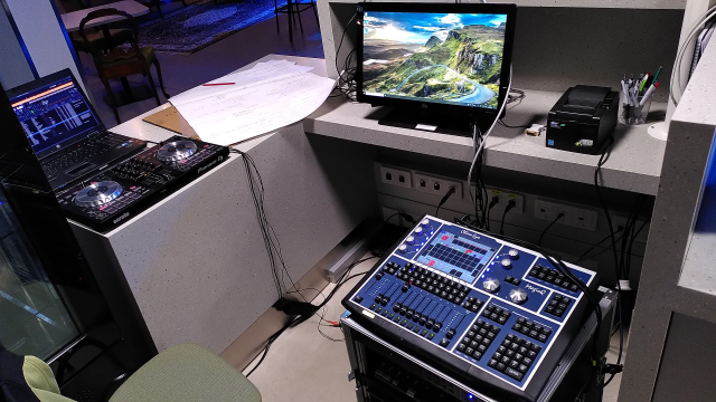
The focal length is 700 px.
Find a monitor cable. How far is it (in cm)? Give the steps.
Location: (479, 150)
Endpoints: (478, 225), (510, 64)
Span in the image = √((510 − 478)² + (225 − 64)²) = 164 px
True span ≈ 44.3 cm
Depth = focal length × true span ÷ span in the image = 700 × 44.3 ÷ 164 = 189.1 cm
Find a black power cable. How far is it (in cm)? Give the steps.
Location: (308, 316)
Endpoints: (246, 374), (376, 257)
Span in the image = √((376 − 246)² + (374 − 257)²) = 175 px
True span ≈ 61.5 cm
Depth = focal length × true span ÷ span in the image = 700 × 61.5 ÷ 175 = 246.0 cm
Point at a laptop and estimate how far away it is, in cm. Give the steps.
Location: (67, 130)
Endpoints: (21, 85), (106, 168)
Span in the image = √((106 − 21)² + (168 − 85)²) = 119 px
True span ≈ 33.6 cm
Depth = focal length × true span ÷ span in the image = 700 × 33.6 ÷ 119 = 197.6 cm
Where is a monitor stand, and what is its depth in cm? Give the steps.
Location: (429, 121)
Endpoints: (383, 116), (471, 126)
Span in the image = √((471 − 383)² + (126 − 116)²) = 89 px
True span ≈ 25.9 cm
Depth = focal length × true span ÷ span in the image = 700 × 25.9 ÷ 89 = 203.7 cm
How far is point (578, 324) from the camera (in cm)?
160.1
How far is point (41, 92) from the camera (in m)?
1.93
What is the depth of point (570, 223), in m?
2.25
